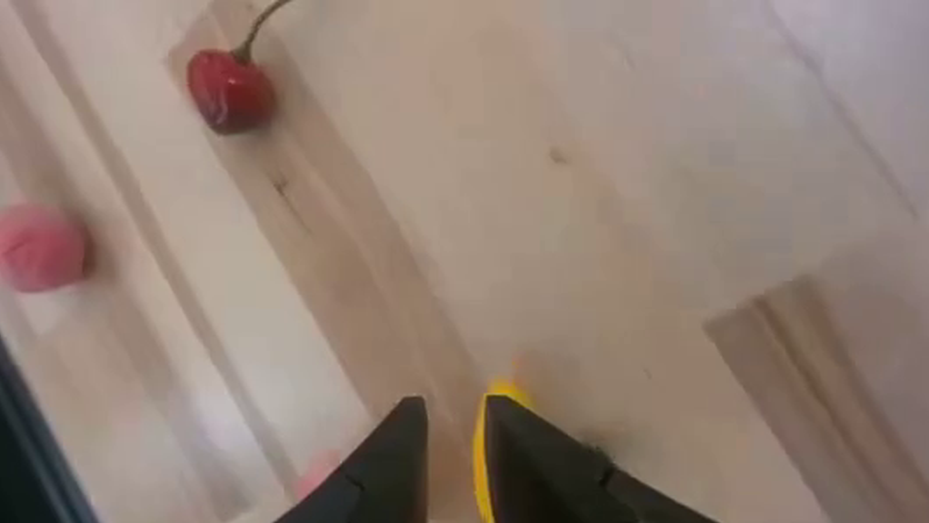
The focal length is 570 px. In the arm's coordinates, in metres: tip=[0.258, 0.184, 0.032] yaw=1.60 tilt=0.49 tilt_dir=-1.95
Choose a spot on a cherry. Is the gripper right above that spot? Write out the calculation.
Cherry: pixel (228, 88)
Spot straight below the gripper: (517, 362)
Gap right in the image ≈ -0.078 m
Gap up in the image ≈ 0.072 m
Image right, in the arm's axes = (cos(yaw), sin(yaw)) = (cos(1.60), sin(1.60)) = (-0.029, 1.000)
Image up, in the arm's axes = (-sin(yaw), cos(yaw)) = (-1.000, -0.029)
Move = gap right × image right + gap up × image up = -0.078 × (-0.029, 1.000) + 0.072 × (-1.000, -0.029) = (-0.070, -0.080) m
New position = tip + move = (0.258, 0.184) + (-0.070, -0.080) = (0.188, 0.104) m
Length of the move = √((-0.070)² + (-0.080)²) = 0.106 m
Lined up (within 0.02 m)? 0.106 ≥ 0.02, so no
